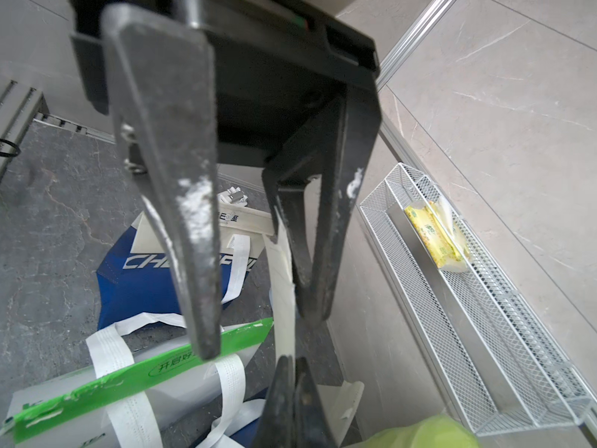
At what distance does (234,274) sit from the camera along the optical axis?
428 millimetres

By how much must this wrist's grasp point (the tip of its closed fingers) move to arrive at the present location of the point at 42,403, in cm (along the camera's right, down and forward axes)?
(-15.3, 5.0, 5.4)

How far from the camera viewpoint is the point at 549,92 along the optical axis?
46.2 cm

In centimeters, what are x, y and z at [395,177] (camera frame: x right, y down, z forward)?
(21.3, -9.5, 55.2)

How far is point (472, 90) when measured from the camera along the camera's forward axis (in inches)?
22.27

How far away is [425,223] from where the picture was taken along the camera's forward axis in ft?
1.501

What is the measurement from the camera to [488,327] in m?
0.409

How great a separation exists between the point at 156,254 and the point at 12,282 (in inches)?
9.57

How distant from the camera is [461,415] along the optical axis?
377 mm

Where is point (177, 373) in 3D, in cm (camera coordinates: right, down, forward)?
(-10.8, 12.3, 22.1)

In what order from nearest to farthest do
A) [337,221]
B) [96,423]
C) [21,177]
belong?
[337,221]
[96,423]
[21,177]

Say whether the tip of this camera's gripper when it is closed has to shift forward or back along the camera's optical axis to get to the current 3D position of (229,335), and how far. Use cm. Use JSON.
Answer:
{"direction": "forward", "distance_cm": 14.7}

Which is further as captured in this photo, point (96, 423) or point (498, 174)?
point (498, 174)

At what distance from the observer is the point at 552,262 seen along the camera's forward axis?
1.373ft

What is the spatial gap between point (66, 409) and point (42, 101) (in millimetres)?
717

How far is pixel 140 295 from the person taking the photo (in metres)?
0.356

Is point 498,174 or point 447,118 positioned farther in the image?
point 447,118

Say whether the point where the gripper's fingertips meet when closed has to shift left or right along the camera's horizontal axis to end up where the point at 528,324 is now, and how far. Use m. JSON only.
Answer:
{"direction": "right", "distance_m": 0.376}

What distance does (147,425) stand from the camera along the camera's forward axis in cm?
20.0

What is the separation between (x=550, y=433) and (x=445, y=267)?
274mm

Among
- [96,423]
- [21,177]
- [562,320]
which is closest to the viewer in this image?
[96,423]

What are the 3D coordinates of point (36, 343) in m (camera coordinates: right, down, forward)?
(-0.368, 0.156, 0.347)

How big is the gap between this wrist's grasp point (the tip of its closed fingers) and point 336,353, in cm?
67.1

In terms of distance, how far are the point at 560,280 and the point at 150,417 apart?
58.8cm

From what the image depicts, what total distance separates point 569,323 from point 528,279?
0.074 m

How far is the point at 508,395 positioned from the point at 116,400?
57.5 centimetres

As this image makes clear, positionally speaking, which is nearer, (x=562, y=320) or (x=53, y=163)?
(x=562, y=320)
